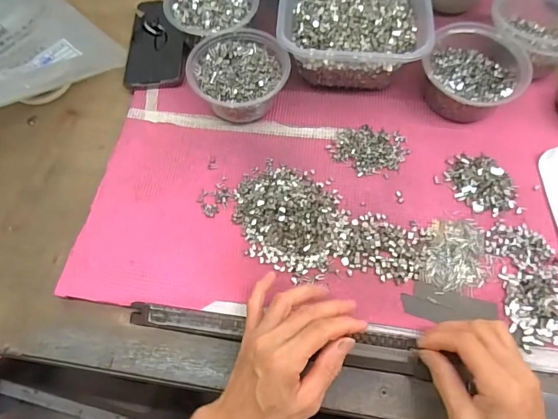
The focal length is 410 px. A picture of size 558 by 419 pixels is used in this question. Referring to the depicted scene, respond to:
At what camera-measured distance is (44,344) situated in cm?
39.7

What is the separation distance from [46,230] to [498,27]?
57.3 centimetres

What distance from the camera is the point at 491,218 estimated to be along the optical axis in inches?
16.96

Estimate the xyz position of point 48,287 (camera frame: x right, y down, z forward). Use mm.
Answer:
(-233, 79, 414)

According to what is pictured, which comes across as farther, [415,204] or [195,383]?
[415,204]

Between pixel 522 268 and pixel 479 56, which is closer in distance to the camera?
pixel 522 268

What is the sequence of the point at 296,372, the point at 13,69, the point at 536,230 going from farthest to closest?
the point at 13,69 > the point at 536,230 > the point at 296,372

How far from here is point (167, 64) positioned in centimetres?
55.0

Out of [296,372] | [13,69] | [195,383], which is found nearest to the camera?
[296,372]

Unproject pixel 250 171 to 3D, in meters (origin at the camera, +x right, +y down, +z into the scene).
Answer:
(-0.032, -0.043, 0.462)

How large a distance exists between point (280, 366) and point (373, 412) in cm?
11.7

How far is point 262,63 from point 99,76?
23.0 cm

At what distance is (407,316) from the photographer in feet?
1.28

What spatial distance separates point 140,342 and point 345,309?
0.20 m

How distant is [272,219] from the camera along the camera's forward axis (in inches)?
16.58

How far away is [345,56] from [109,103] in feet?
0.99

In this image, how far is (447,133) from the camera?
0.48 meters

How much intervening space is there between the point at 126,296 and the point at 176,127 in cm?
21.1

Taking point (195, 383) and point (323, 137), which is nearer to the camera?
point (195, 383)

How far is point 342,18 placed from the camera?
1.629ft

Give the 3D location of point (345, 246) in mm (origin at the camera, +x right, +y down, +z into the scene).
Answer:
(68, 37, 416)

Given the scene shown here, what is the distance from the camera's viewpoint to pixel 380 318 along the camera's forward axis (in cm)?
39.0

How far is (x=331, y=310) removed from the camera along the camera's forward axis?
354 mm
